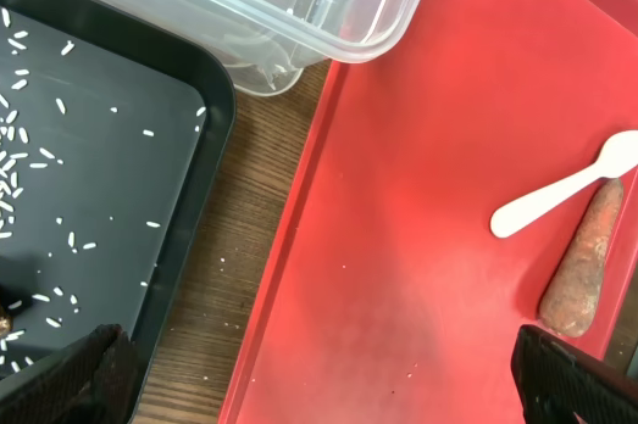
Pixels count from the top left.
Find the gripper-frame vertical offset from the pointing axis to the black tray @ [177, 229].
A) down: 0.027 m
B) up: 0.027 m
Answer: A) down: 0.027 m
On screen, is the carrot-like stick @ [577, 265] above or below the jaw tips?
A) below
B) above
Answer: B) above
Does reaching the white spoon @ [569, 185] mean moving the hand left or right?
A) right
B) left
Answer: A) right
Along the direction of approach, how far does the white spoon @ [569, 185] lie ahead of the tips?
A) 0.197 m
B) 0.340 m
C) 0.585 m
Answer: A) 0.197 m
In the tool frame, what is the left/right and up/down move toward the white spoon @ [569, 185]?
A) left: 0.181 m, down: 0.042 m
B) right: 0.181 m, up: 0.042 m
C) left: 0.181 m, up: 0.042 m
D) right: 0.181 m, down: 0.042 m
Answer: D) right: 0.181 m, down: 0.042 m
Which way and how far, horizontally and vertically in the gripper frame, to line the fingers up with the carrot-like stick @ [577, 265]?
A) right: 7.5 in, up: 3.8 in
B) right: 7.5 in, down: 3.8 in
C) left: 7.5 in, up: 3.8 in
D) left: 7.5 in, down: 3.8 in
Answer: B) right: 7.5 in, down: 3.8 in
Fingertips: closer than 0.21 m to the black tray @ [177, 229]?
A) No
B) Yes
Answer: B) Yes
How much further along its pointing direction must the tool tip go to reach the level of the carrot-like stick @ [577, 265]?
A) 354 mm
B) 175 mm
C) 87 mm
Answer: B) 175 mm
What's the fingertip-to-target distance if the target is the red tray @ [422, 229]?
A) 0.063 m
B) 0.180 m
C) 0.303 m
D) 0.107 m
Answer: B) 0.180 m
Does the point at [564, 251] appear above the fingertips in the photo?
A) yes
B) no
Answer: A) yes
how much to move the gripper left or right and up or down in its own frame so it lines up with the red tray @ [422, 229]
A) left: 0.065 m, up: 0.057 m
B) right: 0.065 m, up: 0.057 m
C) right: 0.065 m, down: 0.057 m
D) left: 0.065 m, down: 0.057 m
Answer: C) right: 0.065 m, down: 0.057 m
